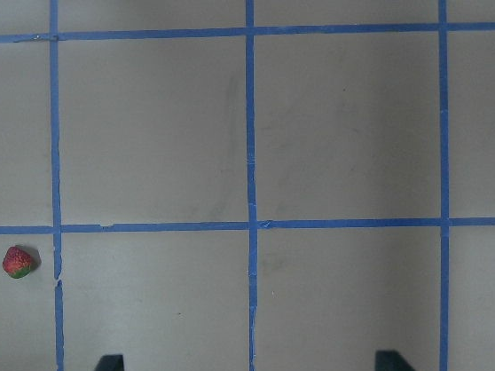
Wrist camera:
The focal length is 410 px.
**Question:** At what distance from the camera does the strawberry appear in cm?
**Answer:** 48.7 cm

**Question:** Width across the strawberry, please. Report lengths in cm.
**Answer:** 3.2 cm

